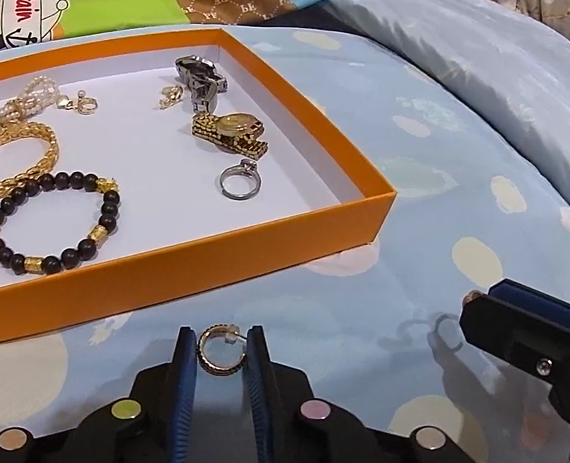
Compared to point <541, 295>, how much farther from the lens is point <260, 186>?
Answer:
Roughly 6.3 cm
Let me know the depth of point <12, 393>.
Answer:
Roughly 9.6 cm
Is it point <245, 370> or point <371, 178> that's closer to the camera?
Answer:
Point <245, 370>
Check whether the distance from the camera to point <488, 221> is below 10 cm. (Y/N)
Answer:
N
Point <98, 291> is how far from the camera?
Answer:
Roughly 11.1 cm
